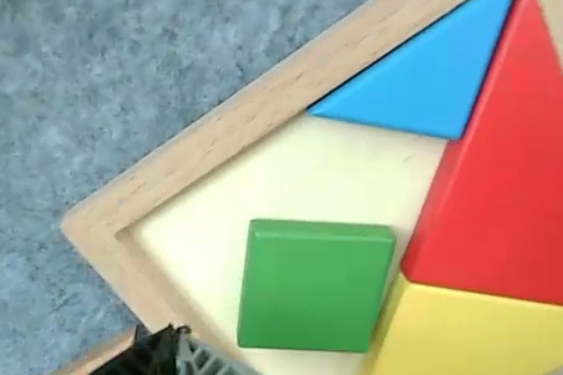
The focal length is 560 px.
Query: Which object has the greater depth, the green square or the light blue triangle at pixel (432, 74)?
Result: the green square
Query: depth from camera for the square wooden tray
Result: 4.9 in
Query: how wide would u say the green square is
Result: 1.5 in
